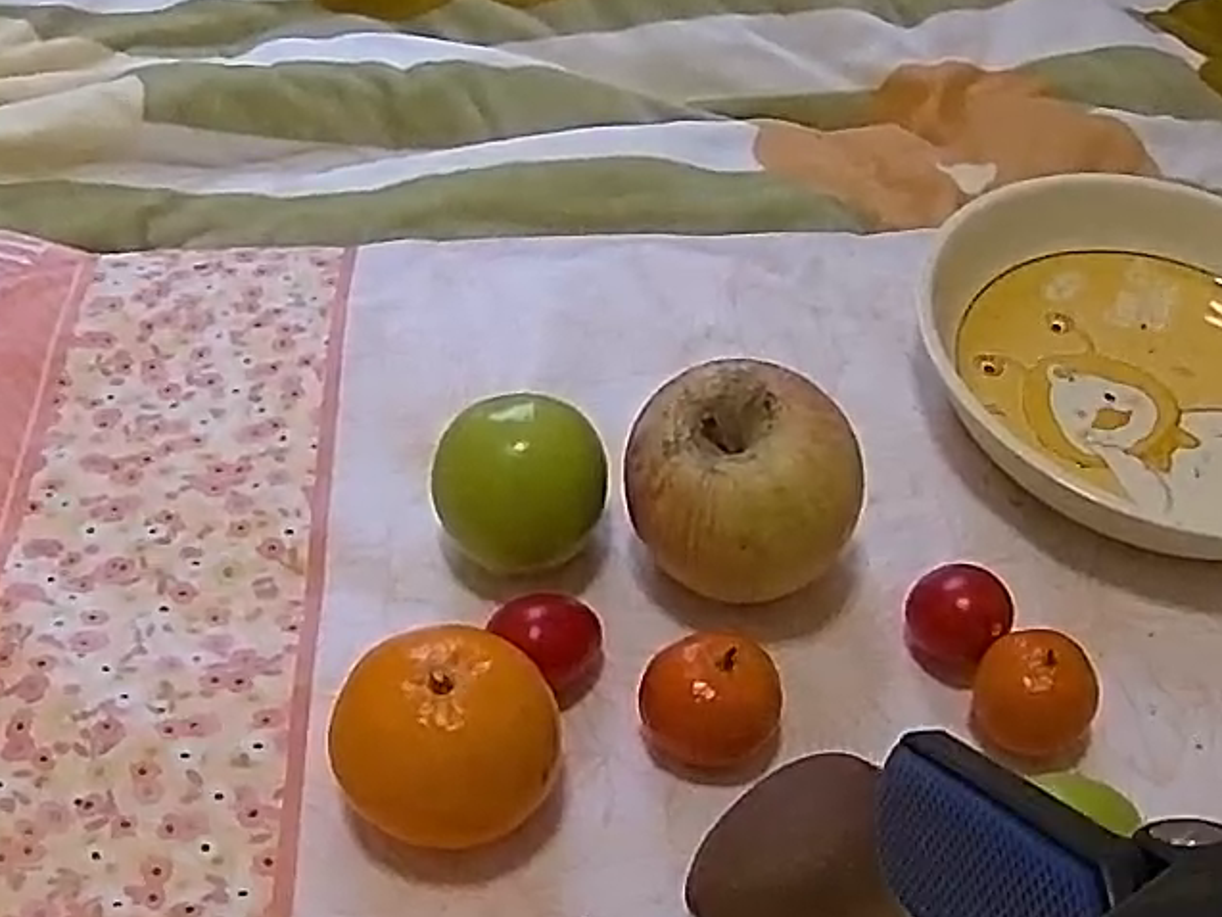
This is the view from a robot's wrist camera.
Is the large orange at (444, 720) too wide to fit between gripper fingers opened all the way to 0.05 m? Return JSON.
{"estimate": true}
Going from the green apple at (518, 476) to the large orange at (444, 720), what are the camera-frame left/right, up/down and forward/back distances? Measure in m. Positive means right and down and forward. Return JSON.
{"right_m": -0.024, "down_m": 0.060, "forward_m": -0.067}
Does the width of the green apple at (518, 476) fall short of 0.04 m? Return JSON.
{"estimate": false}
